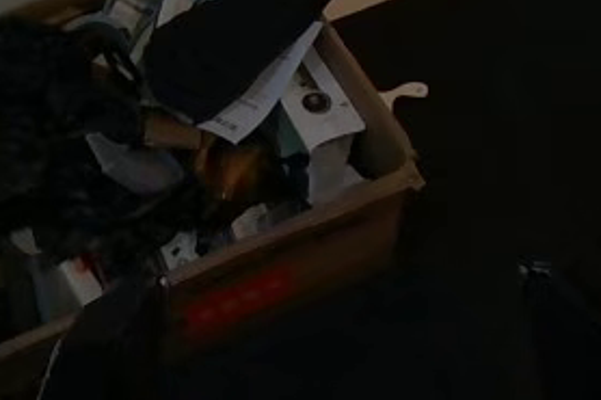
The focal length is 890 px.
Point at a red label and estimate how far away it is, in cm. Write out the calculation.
Pixel: (223, 305)
Opposite edges: (184, 327), (291, 273)
Apparent size = √((291 - 184)² + (327 - 273)²) = 120 px
Real size ≈ 9.0 cm
Distance from the camera = focal length × real size / apparent size = 890 × 9.0 / 120 = 66.8 cm
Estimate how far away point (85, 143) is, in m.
0.63
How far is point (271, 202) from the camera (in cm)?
69.4
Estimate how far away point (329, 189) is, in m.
0.68
